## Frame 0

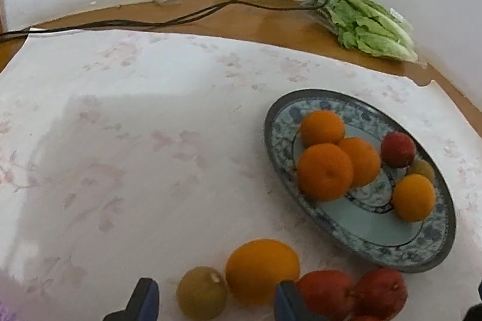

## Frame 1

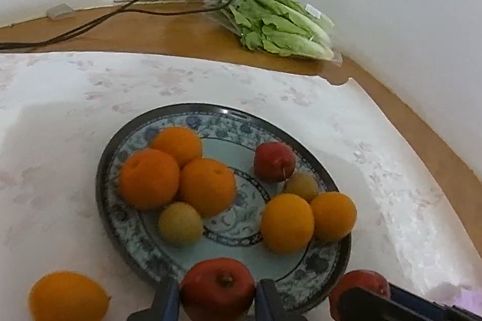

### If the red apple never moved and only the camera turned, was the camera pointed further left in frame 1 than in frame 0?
No.

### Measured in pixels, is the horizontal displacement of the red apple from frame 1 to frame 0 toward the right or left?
Right.

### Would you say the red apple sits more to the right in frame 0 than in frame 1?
Yes.

